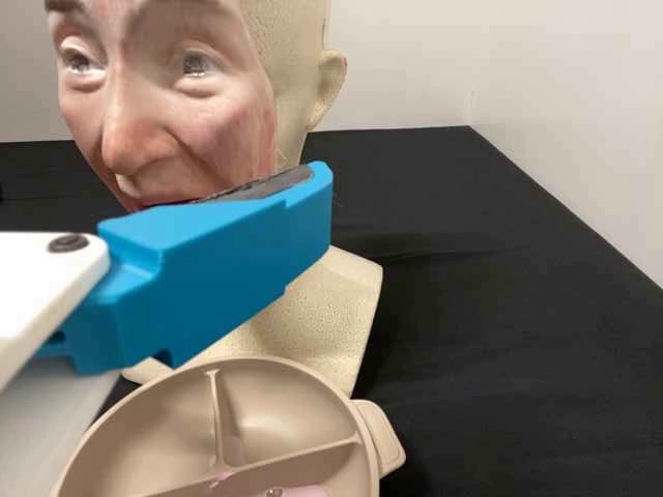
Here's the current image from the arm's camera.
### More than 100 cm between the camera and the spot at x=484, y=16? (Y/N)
N

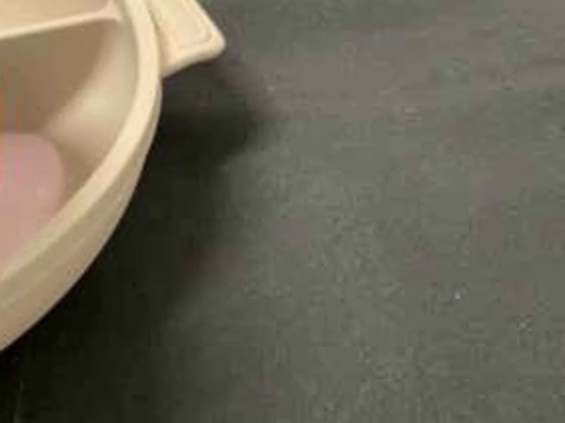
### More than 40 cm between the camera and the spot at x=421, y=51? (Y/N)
N

